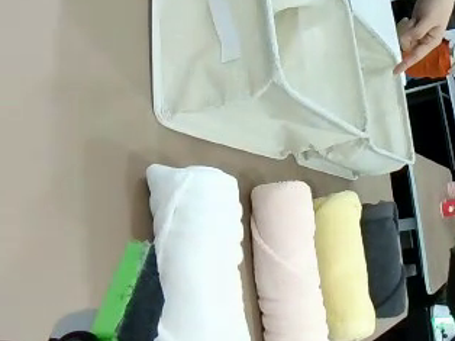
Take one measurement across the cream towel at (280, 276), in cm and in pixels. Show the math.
True size ≈ 7.3 cm
Endpoints: (255, 279), (318, 272)
Size in pixels = √((318 − 255)² + (279 − 272)²) = 63 px
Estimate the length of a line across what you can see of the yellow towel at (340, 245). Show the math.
True size ≈ 20.6 cm
Endpoints: (334, 194), (352, 340)
Size in pixels = √((352 − 334)² + (340 − 194)²) = 147 px
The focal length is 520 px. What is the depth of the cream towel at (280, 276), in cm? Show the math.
Depth = focal length × true size / size in pixels = 520 × 7.3 / 63 = 60.3 cm
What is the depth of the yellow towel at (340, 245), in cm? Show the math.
Depth = focal length × true size / size in pixels = 520 × 20.6 / 147 = 72.9 cm
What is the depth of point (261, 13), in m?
0.464
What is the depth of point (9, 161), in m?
0.321
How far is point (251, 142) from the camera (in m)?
0.608
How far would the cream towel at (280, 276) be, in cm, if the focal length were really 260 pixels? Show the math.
Depth = focal length × true size / size in pixels = 260 × 7.3 / 63 = 30.1 cm
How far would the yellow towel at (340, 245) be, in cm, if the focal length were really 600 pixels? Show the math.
Depth = focal length × true size / size in pixels = 600 × 20.6 / 147 = 84.1 cm
